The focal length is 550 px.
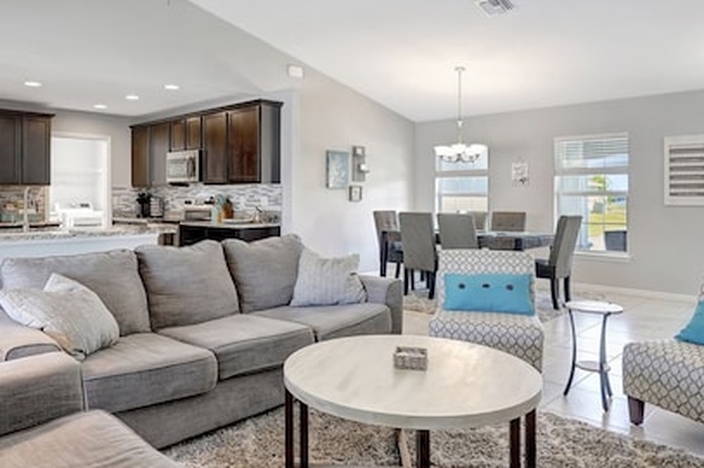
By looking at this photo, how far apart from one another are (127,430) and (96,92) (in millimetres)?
5287

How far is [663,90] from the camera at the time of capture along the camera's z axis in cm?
652

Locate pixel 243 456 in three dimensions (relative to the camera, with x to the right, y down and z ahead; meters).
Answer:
(-0.49, 0.99, 2.45)

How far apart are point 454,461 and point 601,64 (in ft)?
16.3

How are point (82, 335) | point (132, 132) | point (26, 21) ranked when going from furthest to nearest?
1. point (132, 132)
2. point (26, 21)
3. point (82, 335)

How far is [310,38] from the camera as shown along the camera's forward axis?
5.95 metres

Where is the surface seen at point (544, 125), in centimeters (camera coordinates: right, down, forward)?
(251, -145, 750)

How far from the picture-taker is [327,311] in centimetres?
348

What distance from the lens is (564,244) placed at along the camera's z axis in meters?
5.81

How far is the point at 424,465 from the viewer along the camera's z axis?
1901 mm

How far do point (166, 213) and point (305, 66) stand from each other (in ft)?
10.3

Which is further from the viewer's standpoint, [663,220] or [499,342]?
[663,220]

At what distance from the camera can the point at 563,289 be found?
6.81 meters

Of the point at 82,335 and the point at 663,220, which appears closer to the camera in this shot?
the point at 82,335

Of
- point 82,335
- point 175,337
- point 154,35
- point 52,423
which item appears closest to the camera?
point 52,423

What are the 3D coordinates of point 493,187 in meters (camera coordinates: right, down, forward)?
(1.98, -0.67, 8.00)

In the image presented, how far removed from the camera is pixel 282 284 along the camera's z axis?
12.1 feet

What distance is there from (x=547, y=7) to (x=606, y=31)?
0.74 m

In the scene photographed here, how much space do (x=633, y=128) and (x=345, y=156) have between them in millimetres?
3461

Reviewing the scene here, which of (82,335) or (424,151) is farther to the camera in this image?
(424,151)

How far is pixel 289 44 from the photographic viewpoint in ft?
20.1

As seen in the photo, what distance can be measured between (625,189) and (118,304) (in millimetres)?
6216

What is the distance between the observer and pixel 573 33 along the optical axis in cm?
532
